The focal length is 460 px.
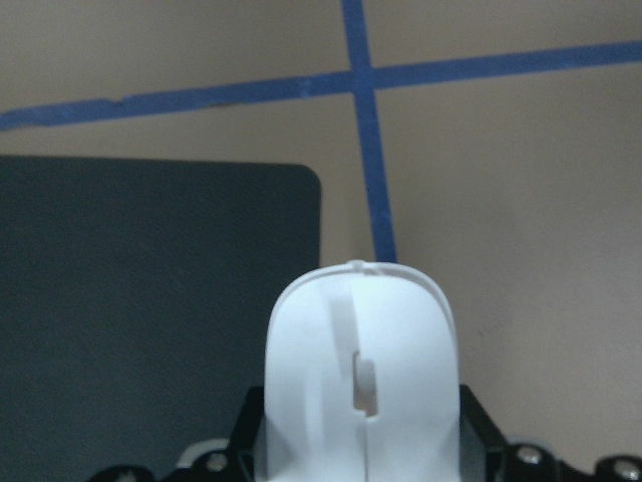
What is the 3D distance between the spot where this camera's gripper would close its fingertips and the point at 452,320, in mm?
76

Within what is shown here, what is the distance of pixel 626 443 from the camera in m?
0.218

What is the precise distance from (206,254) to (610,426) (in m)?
0.206

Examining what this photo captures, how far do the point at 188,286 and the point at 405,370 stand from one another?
4.49 inches

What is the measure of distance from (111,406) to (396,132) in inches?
7.14

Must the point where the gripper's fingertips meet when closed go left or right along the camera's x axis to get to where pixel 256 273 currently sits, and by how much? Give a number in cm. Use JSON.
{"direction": "left", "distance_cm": 4.3}

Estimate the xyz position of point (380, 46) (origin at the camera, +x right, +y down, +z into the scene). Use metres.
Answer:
(0.024, -0.087, 0.212)

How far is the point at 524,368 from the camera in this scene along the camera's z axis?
0.217m

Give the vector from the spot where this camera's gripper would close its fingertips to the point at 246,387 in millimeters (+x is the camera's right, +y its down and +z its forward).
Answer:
(-48, 9, 54)

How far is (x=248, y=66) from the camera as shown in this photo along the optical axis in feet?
0.695

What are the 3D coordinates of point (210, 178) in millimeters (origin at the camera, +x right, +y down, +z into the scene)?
(-53, -27, 212)

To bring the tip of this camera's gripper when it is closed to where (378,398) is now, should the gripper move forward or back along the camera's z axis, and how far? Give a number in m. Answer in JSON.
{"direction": "back", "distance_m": 0.020}

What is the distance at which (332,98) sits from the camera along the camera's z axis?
0.698 feet

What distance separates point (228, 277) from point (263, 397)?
0.261 feet

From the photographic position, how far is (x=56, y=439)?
0.696 ft

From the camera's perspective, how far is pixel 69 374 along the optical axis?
21.2cm

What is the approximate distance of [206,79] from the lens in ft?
0.694

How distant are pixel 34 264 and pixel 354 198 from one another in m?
0.149

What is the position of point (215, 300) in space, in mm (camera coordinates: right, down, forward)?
(-51, 29, 212)

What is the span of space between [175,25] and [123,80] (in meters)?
0.034

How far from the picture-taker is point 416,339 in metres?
0.141

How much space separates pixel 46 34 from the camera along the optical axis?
0.210m
